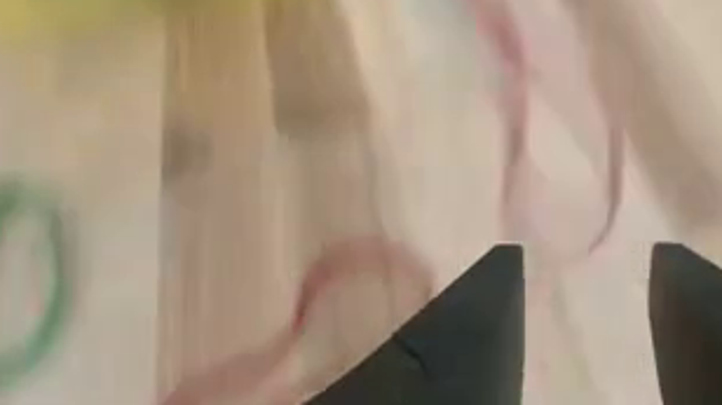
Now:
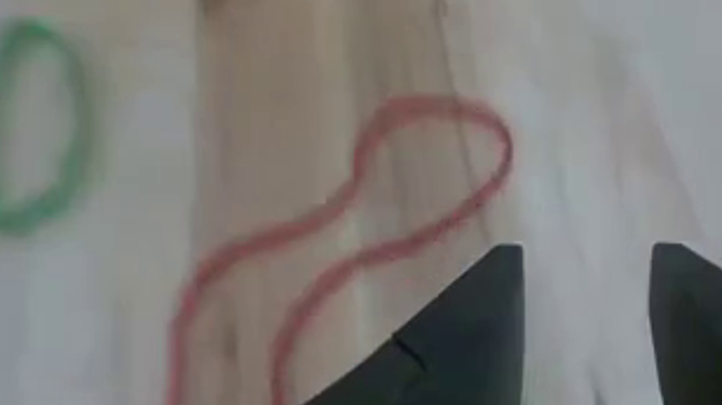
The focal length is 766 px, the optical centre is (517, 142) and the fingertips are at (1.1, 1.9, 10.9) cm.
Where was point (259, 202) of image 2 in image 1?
[213, 347]
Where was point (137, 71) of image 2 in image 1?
[108, 223]
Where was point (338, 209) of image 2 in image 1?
[283, 354]
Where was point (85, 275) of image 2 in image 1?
out of view
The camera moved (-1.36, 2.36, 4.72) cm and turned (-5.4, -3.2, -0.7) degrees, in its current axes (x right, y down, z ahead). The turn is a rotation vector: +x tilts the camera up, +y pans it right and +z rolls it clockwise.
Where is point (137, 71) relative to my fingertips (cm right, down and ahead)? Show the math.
In image 1: (108, 223)
Lens distortion: small
Corrected for the turn = (108, 223) rotated by (5.4, 3.2, 0.7) degrees = (163, 145)
Disparity in y = 145 - 71 = 74 px
Pixels from centre = 145 - 142 = 3 px
Depth = (focal length * move down - pixels from centre * move ahead) / disparity = (766 * 2.36 - 3 * 4.72) / 74 = (1807.76 - 14.16) / 74 = 1793.6 / 74 = 24.2 cm
Right of the camera: about -12.1 cm
Down from the camera: about -2.3 cm
From the fingertips = (right, down, depth) - fingertips = (-12.1, -2.3, 24.2) - (1.1, 1.9, 10.9) = (-13.2, -4.2, 13.3) cm
Would the fingertips close on that exact spot? no
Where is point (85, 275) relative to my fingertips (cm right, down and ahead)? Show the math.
In image 1: out of view, so can't triangulate
Depth: about 19.7 cm
Right of the camera = (x - centre x) * depth / focal length = (85 - 517) * 19.7 / 766 = -11.1 cm
Down from the camera = (y - centre y) * depth / focal length = (275 - 142) * 19.7 / 766 = 3.4 cm
From the fingertips = (right, down, depth) - fingertips = (-11.1, 3.4, 19.7) - (1.1, 1.9, 10.9) = (-12.2, 1.5, 8.8) cm
Would the fingertips close on that exact spot? no
